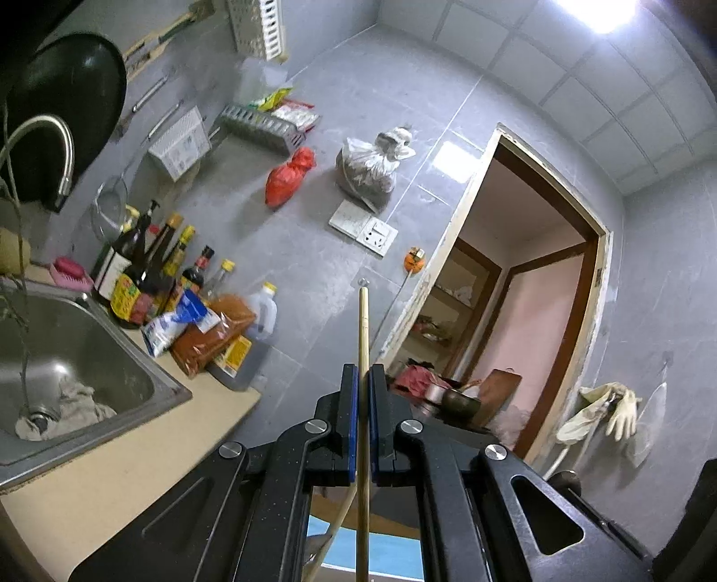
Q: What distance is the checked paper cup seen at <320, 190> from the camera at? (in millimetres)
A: Not in view
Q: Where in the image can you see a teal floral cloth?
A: Not visible
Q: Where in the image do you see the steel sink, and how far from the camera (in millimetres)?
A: <148, 405>, 283 mm
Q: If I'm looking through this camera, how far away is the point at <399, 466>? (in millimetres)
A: 67 mm
